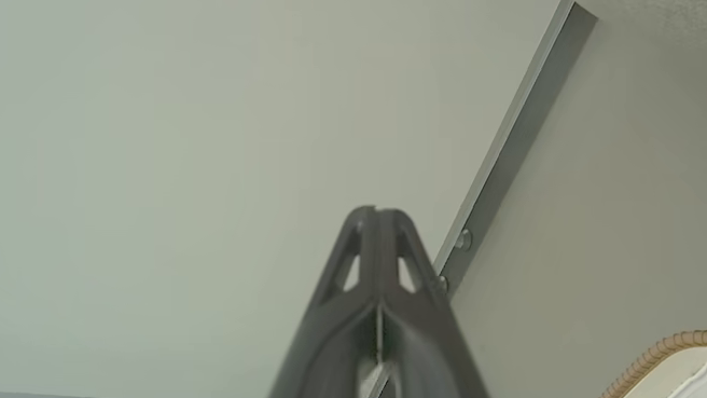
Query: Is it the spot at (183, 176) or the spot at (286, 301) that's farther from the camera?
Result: the spot at (286, 301)
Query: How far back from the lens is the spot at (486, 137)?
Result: about 30.2 inches
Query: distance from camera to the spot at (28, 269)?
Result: about 29.8 inches
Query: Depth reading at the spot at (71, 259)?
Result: about 30.0 inches
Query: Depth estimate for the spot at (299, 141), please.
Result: about 28.5 inches
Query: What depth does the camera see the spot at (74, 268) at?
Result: about 30.3 inches
